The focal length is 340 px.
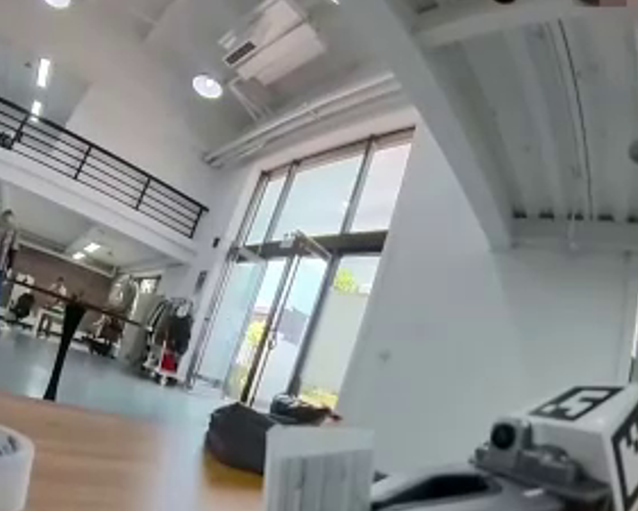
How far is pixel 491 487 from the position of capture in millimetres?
165

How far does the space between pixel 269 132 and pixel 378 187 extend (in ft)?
6.72

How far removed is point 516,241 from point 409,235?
1.04 meters

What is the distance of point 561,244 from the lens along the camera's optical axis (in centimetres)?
268.4

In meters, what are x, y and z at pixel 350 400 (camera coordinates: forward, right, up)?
(3.068, 0.332, -1.356)

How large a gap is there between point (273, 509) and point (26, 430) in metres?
0.56

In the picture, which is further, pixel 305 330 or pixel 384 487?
pixel 305 330

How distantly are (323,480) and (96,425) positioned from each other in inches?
25.91

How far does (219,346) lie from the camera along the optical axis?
4542mm

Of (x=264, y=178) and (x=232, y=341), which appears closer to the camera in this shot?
(x=232, y=341)

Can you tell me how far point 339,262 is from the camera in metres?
4.33

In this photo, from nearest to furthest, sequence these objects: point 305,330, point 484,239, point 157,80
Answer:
point 484,239
point 305,330
point 157,80

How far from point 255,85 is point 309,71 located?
3.153 ft

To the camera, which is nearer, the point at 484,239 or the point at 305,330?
the point at 484,239

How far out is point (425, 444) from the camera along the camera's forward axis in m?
2.47

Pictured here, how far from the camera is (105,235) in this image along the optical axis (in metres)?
5.22

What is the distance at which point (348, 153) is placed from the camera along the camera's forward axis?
5.21m

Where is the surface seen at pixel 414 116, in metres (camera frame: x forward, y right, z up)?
(4.462, 1.185, 1.761)

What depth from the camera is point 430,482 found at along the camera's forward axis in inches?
6.84

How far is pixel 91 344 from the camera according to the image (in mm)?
4824

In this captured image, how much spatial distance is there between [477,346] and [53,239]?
6.52 m

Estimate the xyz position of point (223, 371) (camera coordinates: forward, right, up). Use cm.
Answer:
(426.9, -127.1, -150.4)

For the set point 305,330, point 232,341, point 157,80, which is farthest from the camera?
point 157,80
